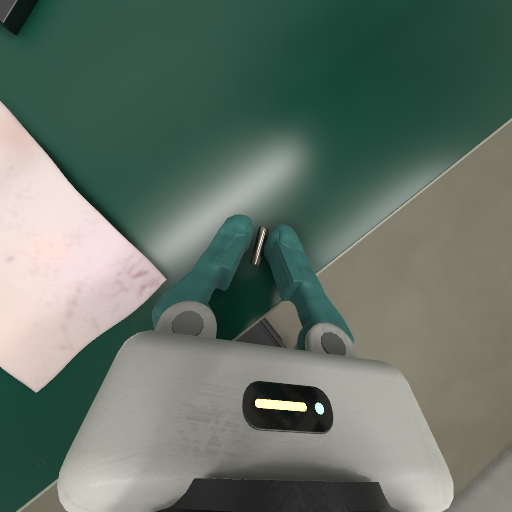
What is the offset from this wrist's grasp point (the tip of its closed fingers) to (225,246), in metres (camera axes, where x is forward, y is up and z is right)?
(-0.027, -0.008, -0.016)

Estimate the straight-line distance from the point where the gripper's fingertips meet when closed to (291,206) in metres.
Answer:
0.03

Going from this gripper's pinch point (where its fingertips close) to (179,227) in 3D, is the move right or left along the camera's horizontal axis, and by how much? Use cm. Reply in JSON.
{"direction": "left", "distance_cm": 4.7}

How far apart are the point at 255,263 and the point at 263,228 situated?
0.02m

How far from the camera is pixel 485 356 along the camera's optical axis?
3.778ft

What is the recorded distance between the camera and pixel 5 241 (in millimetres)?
100

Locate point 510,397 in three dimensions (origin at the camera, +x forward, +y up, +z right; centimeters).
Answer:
(120.9, -84.3, 151.7)

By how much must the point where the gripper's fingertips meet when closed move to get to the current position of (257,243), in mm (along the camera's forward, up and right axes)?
(1, -5, -1)

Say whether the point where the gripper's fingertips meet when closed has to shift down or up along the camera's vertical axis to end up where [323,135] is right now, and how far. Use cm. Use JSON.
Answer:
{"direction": "up", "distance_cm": 6.4}

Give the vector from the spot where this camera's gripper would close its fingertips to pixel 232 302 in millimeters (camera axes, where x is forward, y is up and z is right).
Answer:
(7, -42, -17)

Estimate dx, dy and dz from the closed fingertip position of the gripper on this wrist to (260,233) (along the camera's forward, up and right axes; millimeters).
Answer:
(0, 1, 1)

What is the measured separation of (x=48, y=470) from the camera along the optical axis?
0.401ft

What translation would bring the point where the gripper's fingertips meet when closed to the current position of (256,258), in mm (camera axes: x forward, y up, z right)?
(1, -14, -1)

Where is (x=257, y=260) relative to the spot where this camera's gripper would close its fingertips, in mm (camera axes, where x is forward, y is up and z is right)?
(1, -15, -1)

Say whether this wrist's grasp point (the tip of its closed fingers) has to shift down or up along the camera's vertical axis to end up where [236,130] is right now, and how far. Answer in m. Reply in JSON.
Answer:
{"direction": "up", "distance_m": 0.062}

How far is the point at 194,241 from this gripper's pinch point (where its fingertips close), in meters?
0.04

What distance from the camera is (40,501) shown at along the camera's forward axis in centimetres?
85.9

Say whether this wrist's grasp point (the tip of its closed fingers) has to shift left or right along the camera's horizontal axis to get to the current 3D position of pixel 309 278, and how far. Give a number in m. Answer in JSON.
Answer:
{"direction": "right", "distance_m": 0.023}
